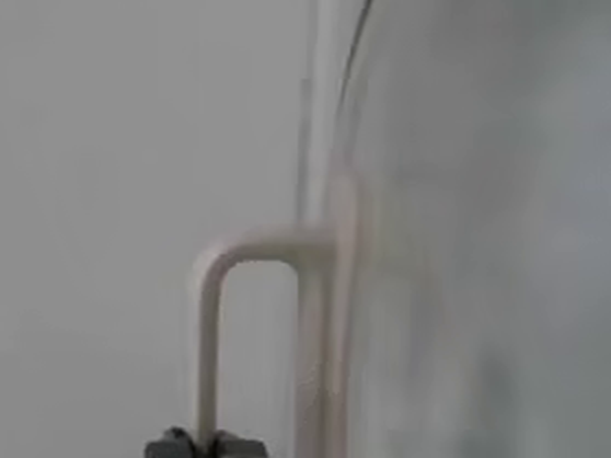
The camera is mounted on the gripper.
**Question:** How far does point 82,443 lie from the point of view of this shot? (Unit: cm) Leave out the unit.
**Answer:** 60.5

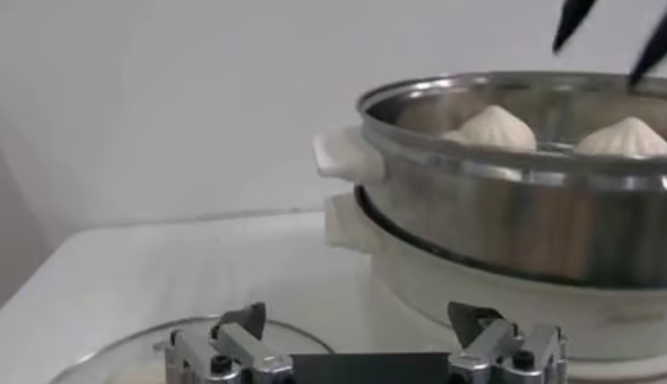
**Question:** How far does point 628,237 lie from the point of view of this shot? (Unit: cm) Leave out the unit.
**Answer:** 22.7

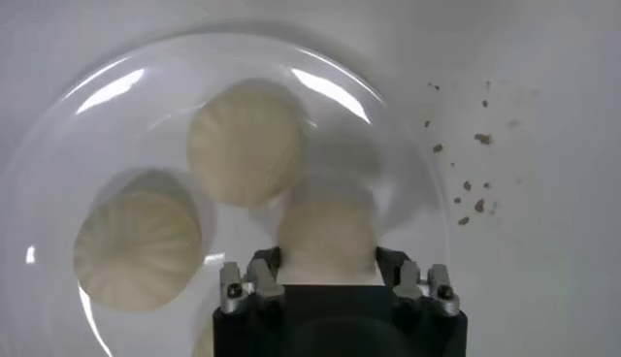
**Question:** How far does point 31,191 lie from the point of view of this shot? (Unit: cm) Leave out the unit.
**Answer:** 21.5

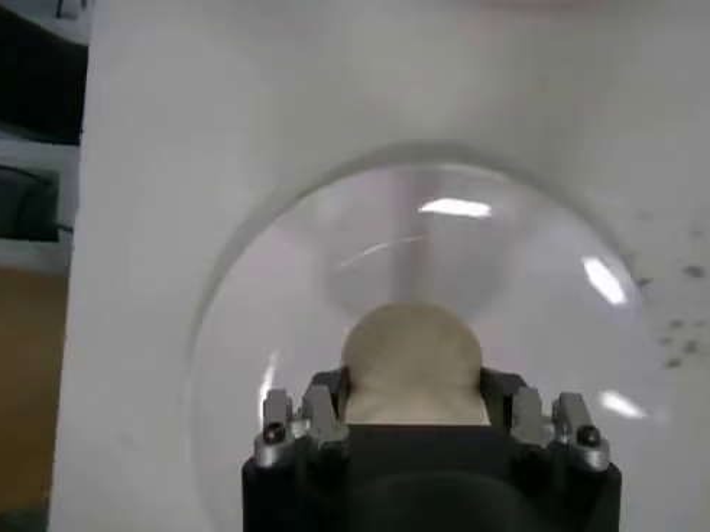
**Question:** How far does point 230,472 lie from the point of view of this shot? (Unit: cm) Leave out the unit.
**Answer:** 31.5

